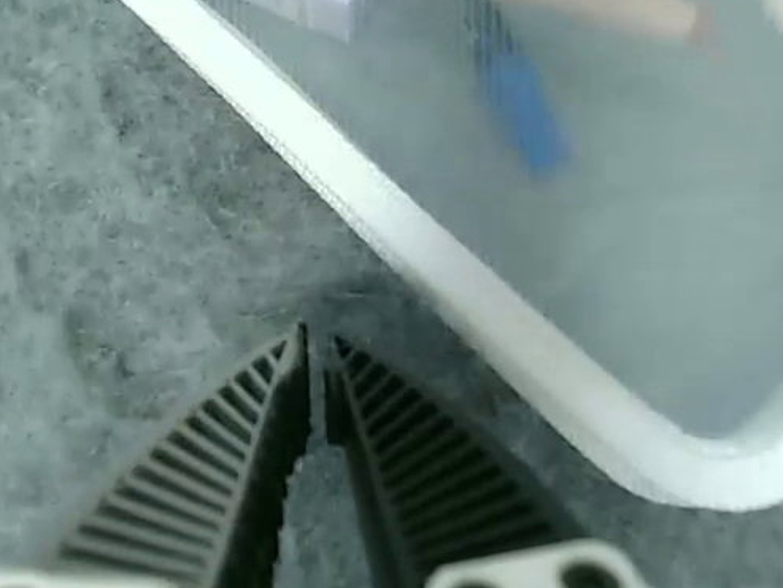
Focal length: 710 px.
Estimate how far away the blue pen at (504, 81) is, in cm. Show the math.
Physical size ≈ 1.3 cm
Opposite edges: (485, 91), (536, 66)
Size in the image = √((536 − 485)² + (91 − 66)²) = 57 px
Depth = focal length × physical size ÷ size in the image = 710 × 1.3 ÷ 57 = 16.2 cm
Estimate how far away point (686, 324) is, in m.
0.15
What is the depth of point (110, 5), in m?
0.18
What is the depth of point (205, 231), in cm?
16.7
